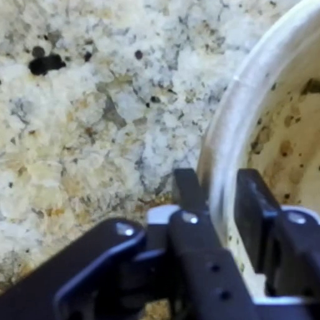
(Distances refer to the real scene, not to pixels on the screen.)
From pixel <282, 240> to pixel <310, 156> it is 11.3 cm.
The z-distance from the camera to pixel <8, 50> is 22.0 cm.
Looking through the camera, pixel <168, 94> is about 22.9 cm away.
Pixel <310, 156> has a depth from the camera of 22.6 cm.
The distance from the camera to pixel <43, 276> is 9.9 cm.
